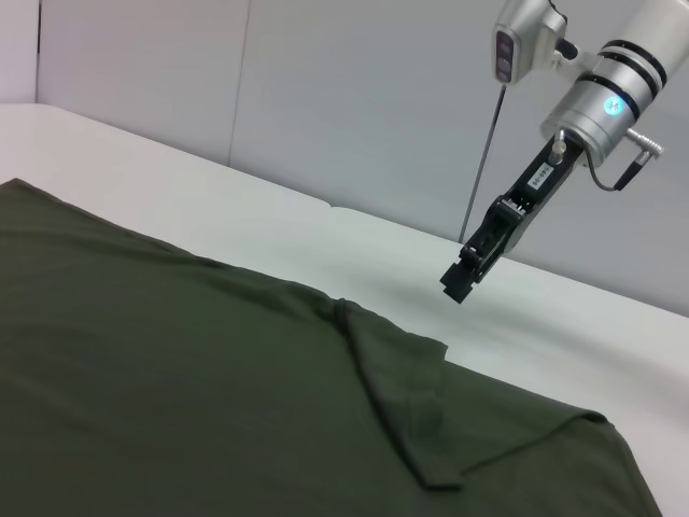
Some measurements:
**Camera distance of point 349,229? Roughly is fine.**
84 centimeters.

